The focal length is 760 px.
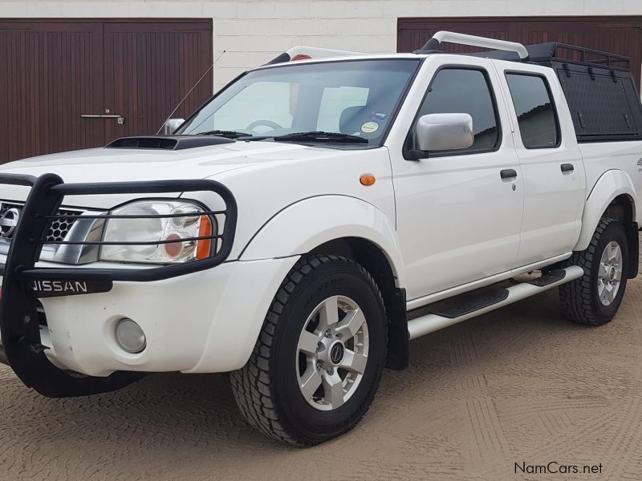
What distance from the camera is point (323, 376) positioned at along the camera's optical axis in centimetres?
327

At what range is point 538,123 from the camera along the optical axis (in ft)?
15.8

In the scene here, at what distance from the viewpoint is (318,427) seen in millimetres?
3213

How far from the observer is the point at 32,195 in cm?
271

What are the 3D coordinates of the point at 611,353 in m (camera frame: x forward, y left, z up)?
(4.82, -1.84, -0.72)

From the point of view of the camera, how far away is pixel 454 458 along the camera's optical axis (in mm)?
3180

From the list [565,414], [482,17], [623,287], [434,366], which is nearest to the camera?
[565,414]

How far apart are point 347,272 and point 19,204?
54.1 inches

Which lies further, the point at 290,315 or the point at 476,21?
the point at 476,21

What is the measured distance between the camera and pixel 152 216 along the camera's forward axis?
2.62 m

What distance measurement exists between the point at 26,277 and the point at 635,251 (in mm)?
4711

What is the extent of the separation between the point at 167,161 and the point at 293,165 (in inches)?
20.1

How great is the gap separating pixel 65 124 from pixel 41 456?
9.30m

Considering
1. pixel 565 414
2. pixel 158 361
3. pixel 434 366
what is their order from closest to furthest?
1. pixel 158 361
2. pixel 565 414
3. pixel 434 366

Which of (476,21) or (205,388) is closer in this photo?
(205,388)

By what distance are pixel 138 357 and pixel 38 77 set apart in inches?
395

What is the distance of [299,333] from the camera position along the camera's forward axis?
3064 millimetres

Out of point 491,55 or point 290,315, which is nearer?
point 290,315

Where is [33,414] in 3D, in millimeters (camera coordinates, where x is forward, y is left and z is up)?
(3719, 1406, -849)

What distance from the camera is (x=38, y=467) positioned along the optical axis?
3.10 m

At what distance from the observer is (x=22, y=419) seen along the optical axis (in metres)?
3.64

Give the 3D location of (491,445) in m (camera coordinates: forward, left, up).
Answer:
(3.32, -0.74, -0.89)

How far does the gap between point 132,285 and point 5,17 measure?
10.3 meters
